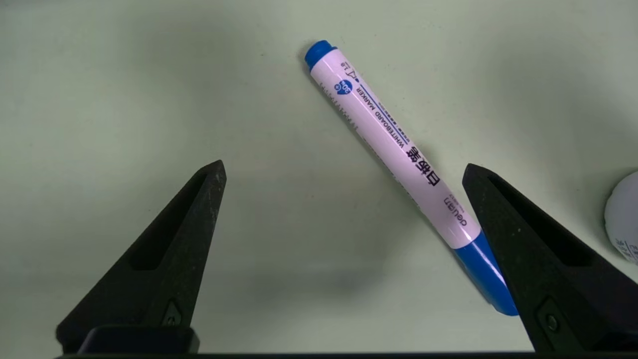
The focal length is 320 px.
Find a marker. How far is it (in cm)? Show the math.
Location: (394, 144)
Edge pixels: (404, 188), (431, 167)
Size in the image = √((431 − 404)² + (188 − 167)²) = 34 px
Real size ≈ 1.5 cm
Depth = focal length × real size ÷ size in the image = 320 × 1.5 ÷ 34 = 14.1 cm
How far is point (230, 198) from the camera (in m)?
0.152
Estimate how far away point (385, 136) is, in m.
0.137
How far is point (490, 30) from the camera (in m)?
0.151
